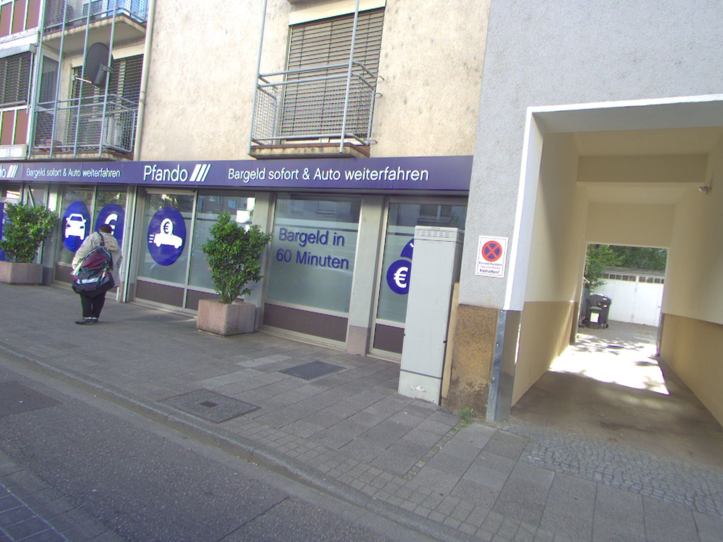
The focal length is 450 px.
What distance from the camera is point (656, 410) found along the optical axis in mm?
5824

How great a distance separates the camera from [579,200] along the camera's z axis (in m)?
9.99

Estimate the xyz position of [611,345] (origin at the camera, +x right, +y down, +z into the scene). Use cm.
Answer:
(783, 226, 1371)

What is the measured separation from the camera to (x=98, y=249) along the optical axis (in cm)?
713

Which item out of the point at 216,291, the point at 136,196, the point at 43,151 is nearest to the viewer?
the point at 216,291

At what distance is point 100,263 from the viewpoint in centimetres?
707

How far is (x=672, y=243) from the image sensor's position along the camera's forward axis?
12.2 metres

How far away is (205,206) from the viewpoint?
12.7 metres

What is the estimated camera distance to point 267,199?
800cm

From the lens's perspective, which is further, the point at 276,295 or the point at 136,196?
the point at 136,196

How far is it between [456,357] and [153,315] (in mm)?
6405

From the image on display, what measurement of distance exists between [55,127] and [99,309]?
6.24 m

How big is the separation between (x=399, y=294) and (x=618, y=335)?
574 inches

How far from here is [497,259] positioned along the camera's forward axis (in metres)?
4.58

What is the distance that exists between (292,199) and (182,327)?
3.13 metres

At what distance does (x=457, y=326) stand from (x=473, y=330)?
0.20m

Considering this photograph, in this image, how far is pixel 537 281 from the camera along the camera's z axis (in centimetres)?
576

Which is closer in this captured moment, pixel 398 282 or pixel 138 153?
pixel 398 282

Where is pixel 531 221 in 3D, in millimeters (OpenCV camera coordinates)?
(1790, -506, 4665)

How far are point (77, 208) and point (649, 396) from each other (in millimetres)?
12571

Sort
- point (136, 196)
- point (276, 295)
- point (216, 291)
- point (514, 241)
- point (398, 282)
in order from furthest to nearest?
point (136, 196), point (276, 295), point (216, 291), point (398, 282), point (514, 241)

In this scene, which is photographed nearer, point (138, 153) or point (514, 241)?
point (514, 241)

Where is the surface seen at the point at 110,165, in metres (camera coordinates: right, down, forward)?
(-5.23, -2.11, 9.53)
